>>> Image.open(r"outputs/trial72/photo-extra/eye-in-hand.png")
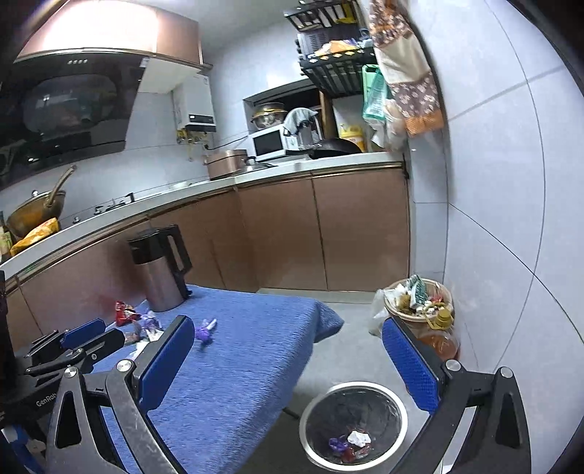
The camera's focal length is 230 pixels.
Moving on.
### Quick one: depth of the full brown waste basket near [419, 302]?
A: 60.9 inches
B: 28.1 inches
B

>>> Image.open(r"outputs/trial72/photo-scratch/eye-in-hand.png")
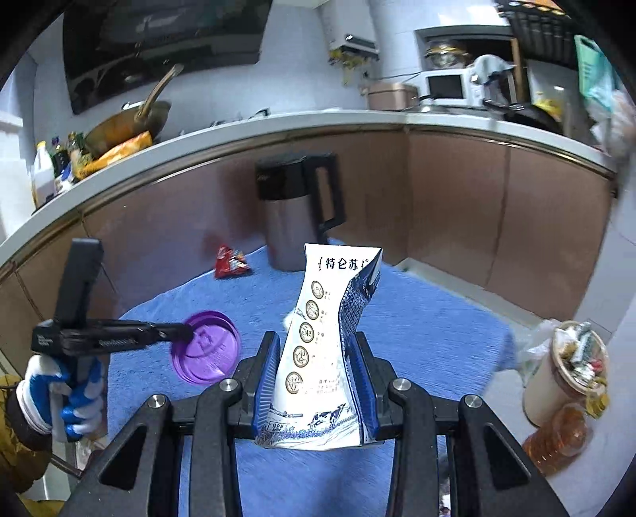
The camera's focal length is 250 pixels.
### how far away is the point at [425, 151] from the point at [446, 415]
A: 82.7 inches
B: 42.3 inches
B

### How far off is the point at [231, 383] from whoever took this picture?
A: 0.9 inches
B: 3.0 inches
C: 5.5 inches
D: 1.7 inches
B

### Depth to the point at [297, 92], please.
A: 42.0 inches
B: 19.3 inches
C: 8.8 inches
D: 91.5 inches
A

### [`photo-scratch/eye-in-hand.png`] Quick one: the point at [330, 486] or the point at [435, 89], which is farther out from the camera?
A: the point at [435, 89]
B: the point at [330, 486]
A

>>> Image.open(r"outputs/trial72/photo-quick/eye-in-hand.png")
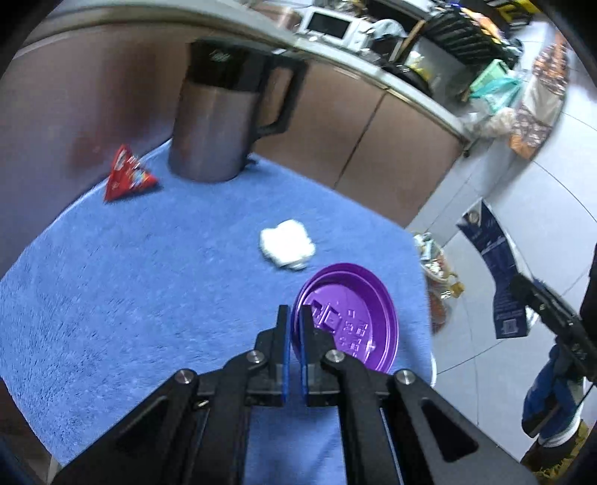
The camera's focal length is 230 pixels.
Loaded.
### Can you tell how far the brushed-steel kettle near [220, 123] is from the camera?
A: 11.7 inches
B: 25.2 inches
A

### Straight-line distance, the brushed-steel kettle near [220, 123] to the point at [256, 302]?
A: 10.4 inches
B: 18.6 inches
A

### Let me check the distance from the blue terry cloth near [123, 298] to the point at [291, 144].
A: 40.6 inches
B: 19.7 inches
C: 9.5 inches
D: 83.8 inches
A

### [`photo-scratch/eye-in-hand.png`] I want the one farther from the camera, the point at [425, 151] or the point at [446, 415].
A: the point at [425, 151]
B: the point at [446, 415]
A

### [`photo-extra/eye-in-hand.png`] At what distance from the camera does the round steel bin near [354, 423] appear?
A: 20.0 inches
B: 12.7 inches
A

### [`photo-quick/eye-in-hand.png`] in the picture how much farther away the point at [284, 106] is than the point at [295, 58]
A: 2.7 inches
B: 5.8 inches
A

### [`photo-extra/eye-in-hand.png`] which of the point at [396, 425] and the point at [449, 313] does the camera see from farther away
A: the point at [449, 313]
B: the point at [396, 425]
A

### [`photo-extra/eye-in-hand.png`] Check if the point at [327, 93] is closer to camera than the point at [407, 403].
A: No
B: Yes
A

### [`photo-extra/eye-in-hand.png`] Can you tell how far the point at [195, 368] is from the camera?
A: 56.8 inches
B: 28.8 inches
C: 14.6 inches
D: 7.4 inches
C

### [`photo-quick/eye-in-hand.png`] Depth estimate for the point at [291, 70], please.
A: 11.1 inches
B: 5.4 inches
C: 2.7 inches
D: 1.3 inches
A

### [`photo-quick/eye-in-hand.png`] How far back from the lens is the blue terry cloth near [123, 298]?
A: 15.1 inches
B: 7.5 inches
B

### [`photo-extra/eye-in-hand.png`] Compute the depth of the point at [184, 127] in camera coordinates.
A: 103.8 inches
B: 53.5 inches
B

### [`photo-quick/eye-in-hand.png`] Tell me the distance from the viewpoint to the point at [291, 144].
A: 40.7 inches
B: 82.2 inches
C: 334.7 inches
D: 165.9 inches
A

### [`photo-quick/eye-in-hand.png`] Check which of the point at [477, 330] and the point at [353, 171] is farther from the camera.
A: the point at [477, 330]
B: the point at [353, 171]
B

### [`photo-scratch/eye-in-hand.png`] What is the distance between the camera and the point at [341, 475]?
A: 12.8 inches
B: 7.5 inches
B

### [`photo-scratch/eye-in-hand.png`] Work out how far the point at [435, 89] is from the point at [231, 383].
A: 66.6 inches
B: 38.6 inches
A

